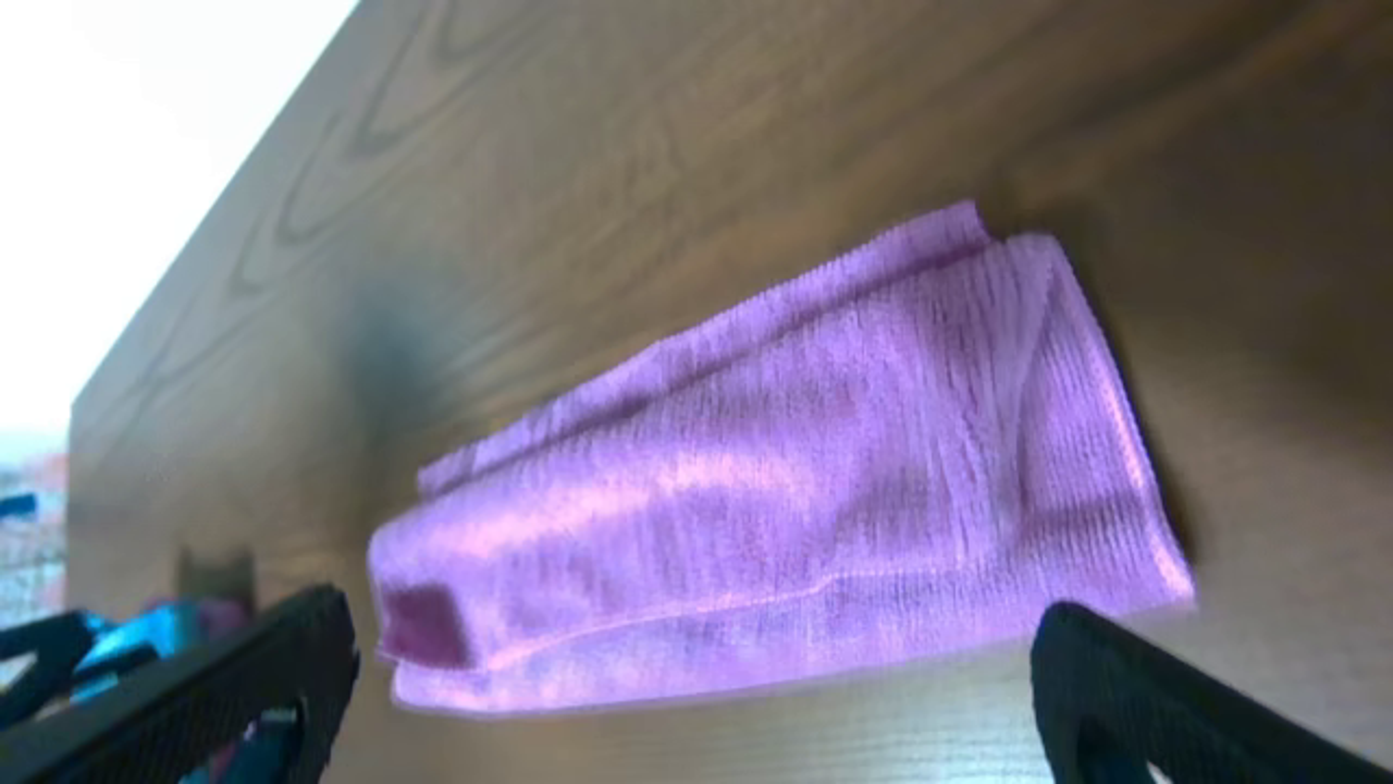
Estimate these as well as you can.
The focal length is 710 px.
Input: Would you mind estimating how wide the purple cloth is (millimeters)? Return JSON.
Output: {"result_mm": 117}
